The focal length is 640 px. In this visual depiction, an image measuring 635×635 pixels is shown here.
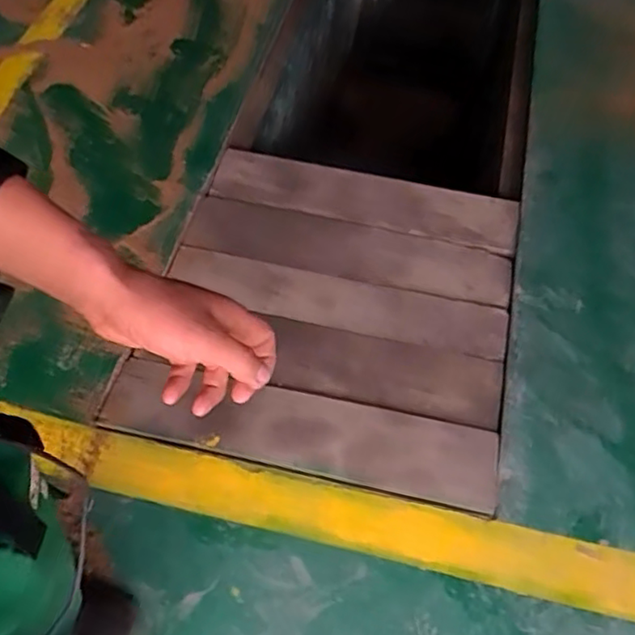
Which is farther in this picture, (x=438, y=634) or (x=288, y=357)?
(x=288, y=357)

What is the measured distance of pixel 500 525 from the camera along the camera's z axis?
1.304m

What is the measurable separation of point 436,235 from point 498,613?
91.4 cm

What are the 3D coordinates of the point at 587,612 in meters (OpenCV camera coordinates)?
(0.511, 0.561, 1.216)

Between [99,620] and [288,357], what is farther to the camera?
[288,357]

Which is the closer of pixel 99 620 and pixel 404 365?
pixel 99 620

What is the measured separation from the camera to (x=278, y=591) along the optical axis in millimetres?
1216

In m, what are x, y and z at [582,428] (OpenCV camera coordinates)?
(0.585, 0.247, 1.436)

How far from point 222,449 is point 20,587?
2.647ft

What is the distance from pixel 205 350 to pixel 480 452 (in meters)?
1.102

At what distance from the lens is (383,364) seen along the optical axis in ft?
4.922

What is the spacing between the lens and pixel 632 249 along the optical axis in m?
1.668

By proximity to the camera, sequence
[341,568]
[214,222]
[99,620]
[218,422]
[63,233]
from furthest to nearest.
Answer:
[214,222]
[218,422]
[341,568]
[99,620]
[63,233]

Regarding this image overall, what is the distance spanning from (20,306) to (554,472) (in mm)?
1251

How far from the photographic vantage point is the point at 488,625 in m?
1.188

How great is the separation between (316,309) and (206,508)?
56.3cm

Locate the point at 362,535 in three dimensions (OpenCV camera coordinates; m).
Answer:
(0.090, 0.440, 1.277)

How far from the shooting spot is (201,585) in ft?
3.979

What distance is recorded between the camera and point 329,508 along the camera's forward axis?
1306 mm

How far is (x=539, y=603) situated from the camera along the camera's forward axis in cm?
121.7

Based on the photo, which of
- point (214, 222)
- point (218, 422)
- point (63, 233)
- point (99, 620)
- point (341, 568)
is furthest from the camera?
point (214, 222)

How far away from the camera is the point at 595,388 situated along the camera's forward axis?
149.2cm

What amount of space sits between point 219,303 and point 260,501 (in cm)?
96.1
